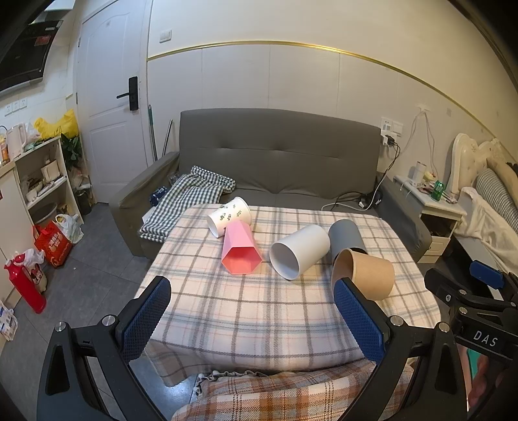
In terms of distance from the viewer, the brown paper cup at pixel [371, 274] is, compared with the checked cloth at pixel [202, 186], closer.
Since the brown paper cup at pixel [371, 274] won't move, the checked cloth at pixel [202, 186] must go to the right in the image to meet it.
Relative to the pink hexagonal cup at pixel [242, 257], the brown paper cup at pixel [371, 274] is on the right in the image.
